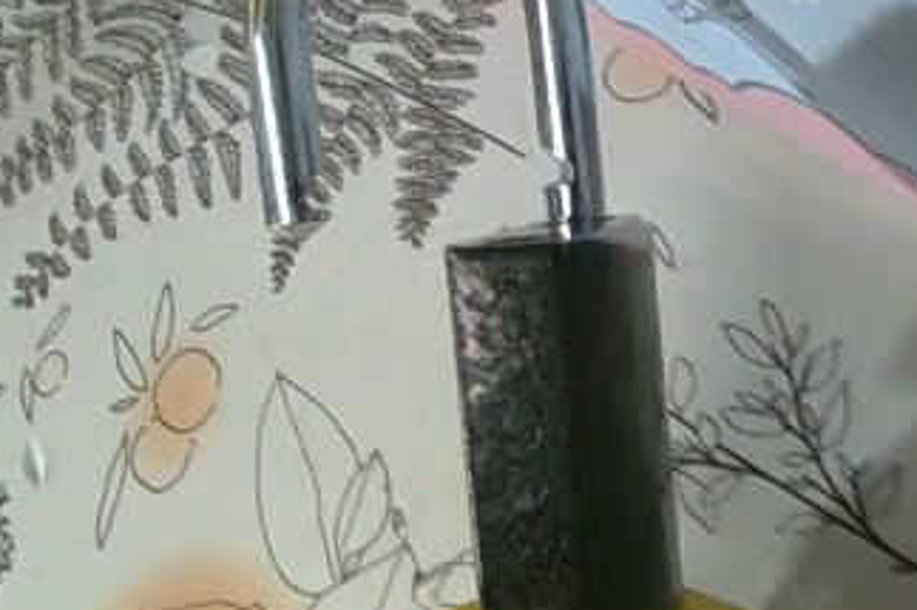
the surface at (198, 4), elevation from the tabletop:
0 mm
